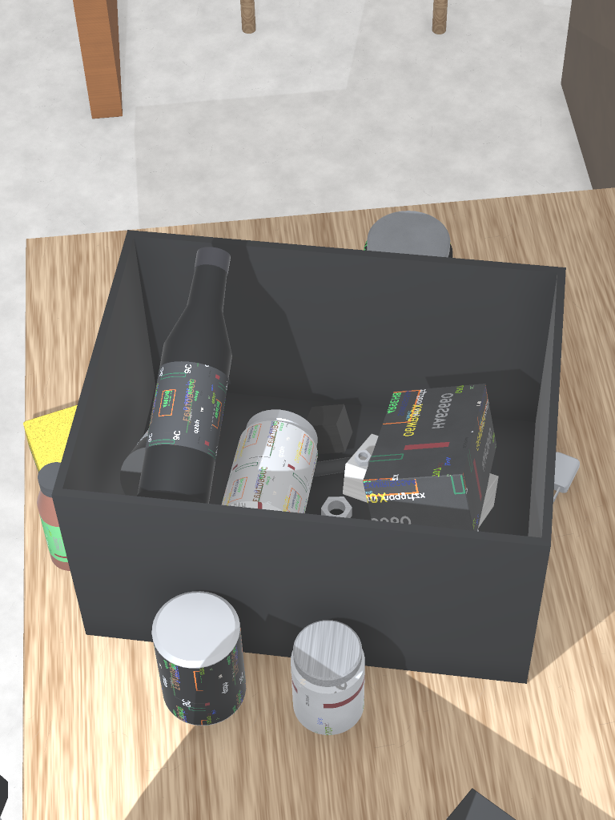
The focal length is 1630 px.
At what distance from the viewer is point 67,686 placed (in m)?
1.456

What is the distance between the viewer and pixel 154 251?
150.6 cm

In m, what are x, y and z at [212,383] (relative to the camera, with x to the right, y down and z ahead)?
(-0.080, -0.022, 1.376)

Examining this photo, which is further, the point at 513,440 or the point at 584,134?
the point at 584,134

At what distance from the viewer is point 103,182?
3.009m

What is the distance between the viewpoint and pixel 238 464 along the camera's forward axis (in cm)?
150.2

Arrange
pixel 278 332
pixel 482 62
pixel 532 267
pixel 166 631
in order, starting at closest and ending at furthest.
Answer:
pixel 166 631
pixel 532 267
pixel 278 332
pixel 482 62

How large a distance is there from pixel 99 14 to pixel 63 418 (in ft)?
4.968

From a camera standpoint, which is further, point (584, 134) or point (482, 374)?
point (584, 134)

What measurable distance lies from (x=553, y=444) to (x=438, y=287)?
0.224m

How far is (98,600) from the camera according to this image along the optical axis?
1437 millimetres

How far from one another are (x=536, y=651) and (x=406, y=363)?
0.306 meters

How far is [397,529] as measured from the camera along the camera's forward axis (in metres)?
1.288

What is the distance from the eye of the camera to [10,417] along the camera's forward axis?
105.15 inches

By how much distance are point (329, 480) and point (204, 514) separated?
29.9cm

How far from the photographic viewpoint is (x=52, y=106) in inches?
123.69

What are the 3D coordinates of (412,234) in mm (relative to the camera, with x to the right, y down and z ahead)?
(102, -172, 1599)
